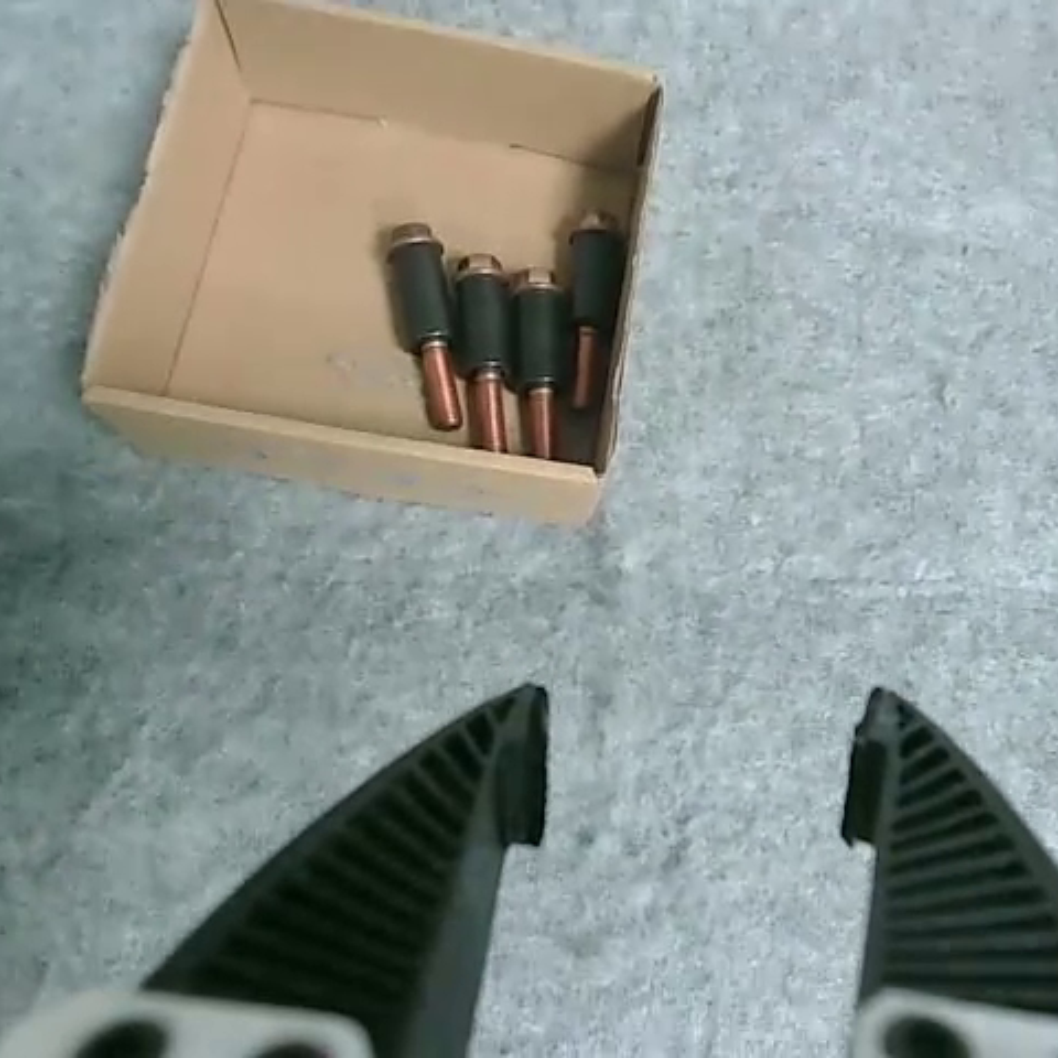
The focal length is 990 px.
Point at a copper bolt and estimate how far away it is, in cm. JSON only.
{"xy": [437, 380], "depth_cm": 34.1}
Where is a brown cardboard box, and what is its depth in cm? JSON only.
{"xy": [320, 126], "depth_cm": 37.6}
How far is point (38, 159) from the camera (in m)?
0.361
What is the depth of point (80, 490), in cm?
32.7
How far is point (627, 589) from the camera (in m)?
0.338
